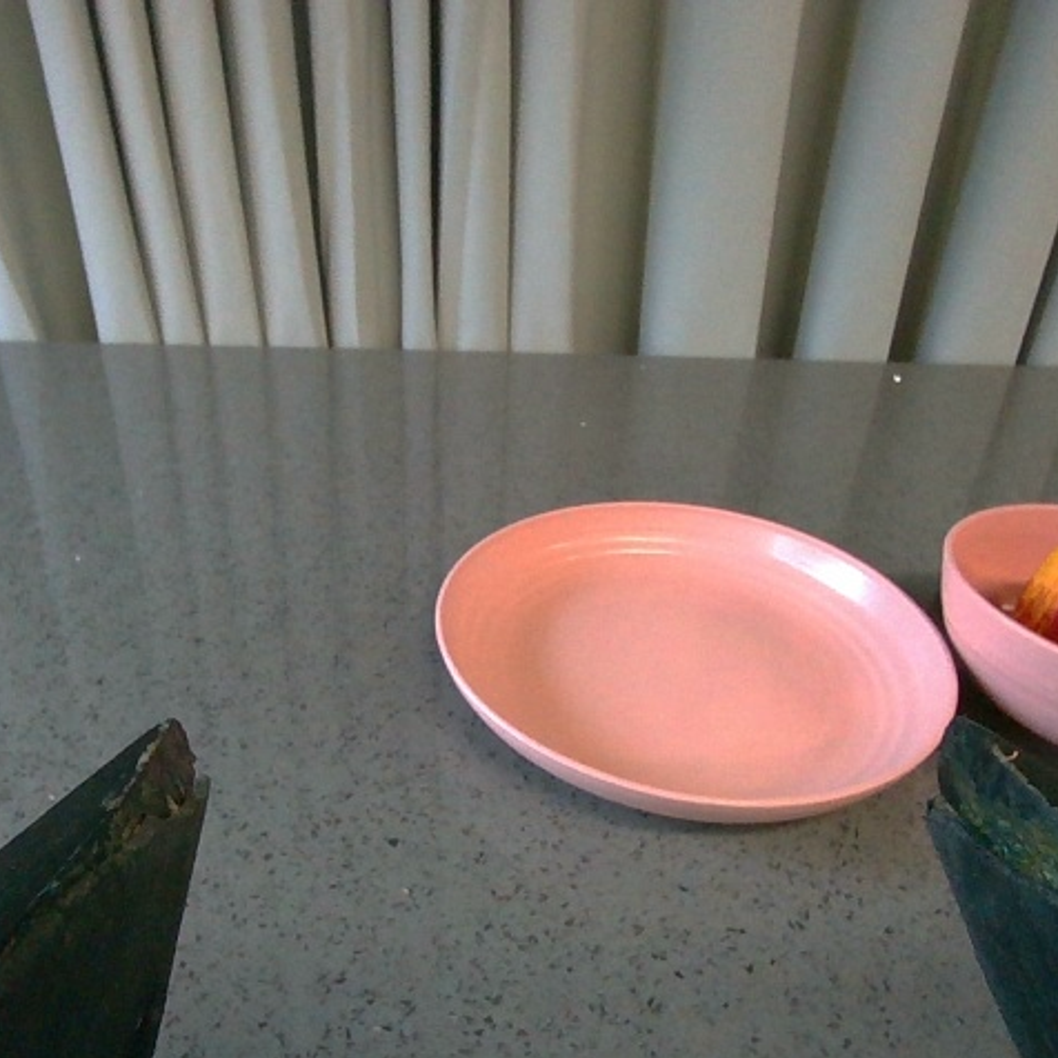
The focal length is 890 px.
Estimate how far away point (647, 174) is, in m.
0.699
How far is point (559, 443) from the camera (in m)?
0.572
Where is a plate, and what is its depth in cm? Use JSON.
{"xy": [705, 665], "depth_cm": 35.9}
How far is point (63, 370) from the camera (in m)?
0.681
